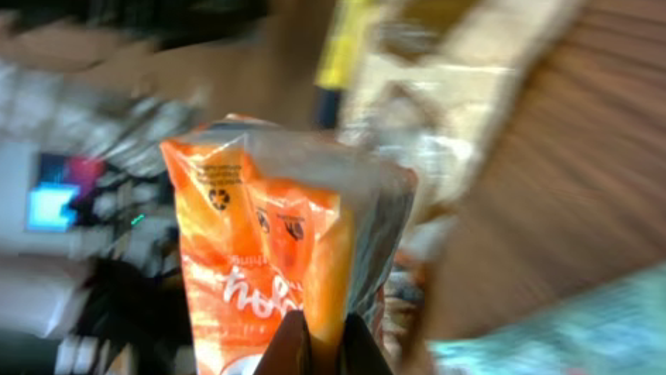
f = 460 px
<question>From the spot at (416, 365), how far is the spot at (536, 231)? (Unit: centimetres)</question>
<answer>Around 10.2 cm.</answer>
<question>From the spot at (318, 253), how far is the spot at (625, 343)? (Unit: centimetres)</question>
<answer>Around 10.0 cm.</answer>
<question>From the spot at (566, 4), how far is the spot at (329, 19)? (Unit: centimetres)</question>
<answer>Around 27.0 cm.</answer>
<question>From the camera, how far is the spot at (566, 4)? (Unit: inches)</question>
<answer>Around 7.4 in.</answer>
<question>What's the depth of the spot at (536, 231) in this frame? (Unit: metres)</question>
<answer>Around 0.193 m.</answer>
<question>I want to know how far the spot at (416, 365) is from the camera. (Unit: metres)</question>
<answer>Around 0.247 m.</answer>
